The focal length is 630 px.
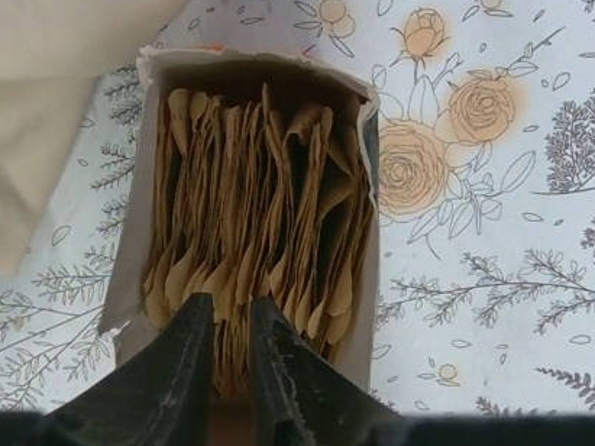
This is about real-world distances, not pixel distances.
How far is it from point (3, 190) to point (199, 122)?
0.128 metres

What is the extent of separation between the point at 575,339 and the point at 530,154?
84 millimetres

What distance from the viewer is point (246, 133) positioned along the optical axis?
0.157 m

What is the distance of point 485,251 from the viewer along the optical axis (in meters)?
0.277

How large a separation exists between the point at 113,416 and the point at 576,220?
247mm

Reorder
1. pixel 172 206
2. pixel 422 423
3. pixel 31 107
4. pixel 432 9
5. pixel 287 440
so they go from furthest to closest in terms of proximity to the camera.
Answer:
pixel 432 9 → pixel 31 107 → pixel 172 206 → pixel 287 440 → pixel 422 423

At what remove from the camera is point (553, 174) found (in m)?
0.274

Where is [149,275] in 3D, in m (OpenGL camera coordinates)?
(-0.039, -0.014, -0.160)

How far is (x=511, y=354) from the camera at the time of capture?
11.21 inches

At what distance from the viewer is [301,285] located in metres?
0.162

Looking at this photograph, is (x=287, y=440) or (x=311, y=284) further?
(x=311, y=284)

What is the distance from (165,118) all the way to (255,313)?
0.195 feet

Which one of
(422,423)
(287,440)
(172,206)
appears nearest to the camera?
(422,423)

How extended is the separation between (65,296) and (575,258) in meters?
0.223

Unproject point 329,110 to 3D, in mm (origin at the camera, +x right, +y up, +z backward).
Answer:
(7, 28, -161)

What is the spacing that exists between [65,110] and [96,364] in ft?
0.379

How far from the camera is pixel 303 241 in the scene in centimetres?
16.0

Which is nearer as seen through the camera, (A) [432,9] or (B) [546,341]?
(A) [432,9]

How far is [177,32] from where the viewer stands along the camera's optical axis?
25.8 cm

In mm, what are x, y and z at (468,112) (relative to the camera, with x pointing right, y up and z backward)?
(70, 46, -269)

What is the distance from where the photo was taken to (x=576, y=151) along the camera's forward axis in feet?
0.895

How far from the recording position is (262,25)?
0.259m
